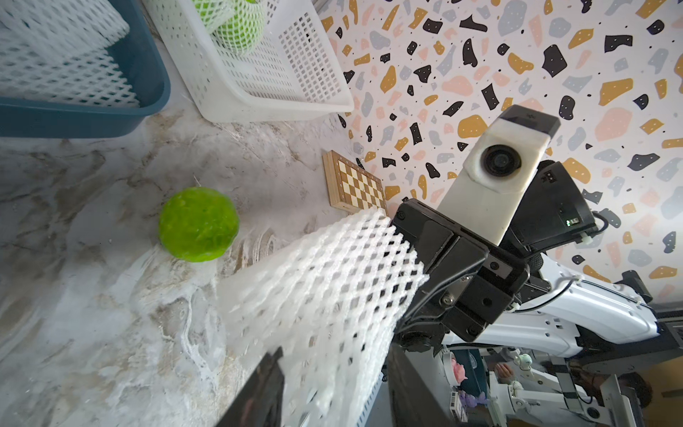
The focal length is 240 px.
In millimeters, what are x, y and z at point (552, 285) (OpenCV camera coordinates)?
(253, 69, 282)

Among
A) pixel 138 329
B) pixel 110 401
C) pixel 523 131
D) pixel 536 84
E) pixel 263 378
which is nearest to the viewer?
pixel 263 378

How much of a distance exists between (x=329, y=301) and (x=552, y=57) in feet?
2.355

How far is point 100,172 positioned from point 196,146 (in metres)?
0.106

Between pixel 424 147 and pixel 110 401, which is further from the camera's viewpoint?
pixel 424 147

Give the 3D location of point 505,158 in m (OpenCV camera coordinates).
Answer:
(0.094, -0.034, 0.135)

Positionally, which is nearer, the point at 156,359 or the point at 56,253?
the point at 56,253

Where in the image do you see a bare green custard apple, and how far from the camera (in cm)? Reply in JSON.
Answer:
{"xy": [198, 224], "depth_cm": 22.4}

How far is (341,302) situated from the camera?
0.106 meters

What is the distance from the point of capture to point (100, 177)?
227 millimetres

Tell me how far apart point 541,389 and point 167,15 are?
1.558 metres

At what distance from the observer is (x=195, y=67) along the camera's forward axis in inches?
11.07

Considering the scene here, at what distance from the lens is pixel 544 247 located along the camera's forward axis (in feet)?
0.686

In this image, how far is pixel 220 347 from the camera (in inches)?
10.45

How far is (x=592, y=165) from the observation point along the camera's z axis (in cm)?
52.6

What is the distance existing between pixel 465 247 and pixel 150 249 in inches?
11.30

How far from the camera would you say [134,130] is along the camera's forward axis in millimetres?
262

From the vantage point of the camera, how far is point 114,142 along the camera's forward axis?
0.244 meters
